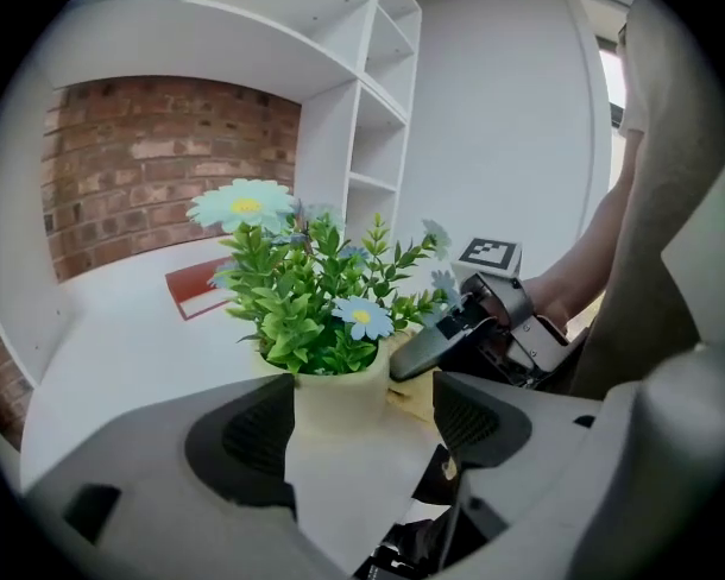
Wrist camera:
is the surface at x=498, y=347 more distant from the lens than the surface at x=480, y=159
No
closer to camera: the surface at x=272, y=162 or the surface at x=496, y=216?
The surface at x=272, y=162
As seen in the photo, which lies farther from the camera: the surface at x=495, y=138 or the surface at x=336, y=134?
The surface at x=495, y=138
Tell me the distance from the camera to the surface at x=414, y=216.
35.8 inches
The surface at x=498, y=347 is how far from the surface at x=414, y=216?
35.2 inches
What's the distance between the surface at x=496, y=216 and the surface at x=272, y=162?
37.3 inches
